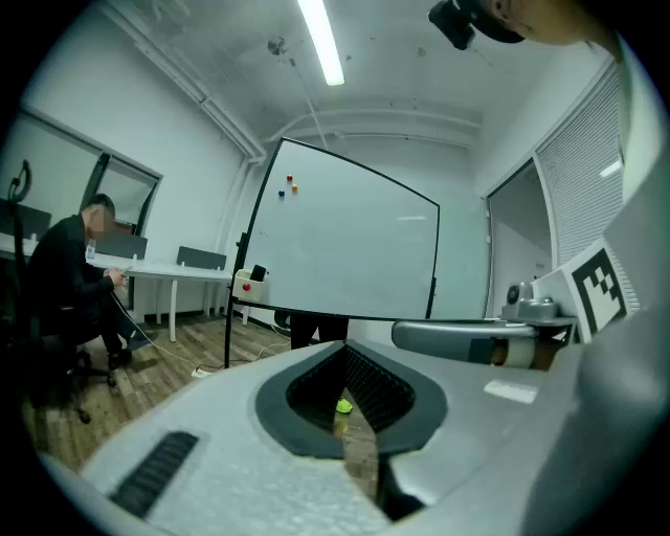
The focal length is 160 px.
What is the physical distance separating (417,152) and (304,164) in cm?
221.3

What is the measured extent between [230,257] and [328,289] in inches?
94.31

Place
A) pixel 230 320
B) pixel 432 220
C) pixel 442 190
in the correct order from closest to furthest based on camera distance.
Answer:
pixel 230 320 < pixel 432 220 < pixel 442 190

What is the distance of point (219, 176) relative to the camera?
74.60 inches

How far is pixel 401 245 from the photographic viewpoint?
3.064 feet

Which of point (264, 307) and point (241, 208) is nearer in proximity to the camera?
point (264, 307)

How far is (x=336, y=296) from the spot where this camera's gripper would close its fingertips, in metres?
0.698

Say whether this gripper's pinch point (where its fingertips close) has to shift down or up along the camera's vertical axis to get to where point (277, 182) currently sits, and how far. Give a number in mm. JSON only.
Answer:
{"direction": "up", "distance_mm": 468}

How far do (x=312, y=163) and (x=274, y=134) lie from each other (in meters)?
2.343

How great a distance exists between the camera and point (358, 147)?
220.7cm

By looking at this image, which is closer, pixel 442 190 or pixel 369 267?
pixel 369 267

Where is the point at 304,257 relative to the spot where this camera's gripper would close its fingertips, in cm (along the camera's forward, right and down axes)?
(63.8, -17.5, -9.7)

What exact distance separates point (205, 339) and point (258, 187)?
2445 mm

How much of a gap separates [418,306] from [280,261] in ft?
2.953

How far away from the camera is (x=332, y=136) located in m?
2.273

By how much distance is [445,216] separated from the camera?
1808 millimetres

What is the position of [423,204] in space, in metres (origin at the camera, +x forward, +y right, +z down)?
(1.007, 0.601, -0.437)

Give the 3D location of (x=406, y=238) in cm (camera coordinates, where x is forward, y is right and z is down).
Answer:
(94.8, 42.9, -17.6)

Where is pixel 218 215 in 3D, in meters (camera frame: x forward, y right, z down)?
(2.084, -1.904, -0.805)

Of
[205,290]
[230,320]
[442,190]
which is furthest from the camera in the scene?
[205,290]

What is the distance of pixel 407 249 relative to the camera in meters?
0.950

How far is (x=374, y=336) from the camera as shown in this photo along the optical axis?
6.125ft

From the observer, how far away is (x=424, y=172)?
192.5cm

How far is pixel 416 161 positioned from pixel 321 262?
2.298 metres

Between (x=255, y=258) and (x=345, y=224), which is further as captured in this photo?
(x=345, y=224)

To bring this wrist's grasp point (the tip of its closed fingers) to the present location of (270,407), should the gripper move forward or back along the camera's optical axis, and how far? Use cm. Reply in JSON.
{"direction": "back", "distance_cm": 6.6}

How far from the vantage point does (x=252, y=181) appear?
2447 mm
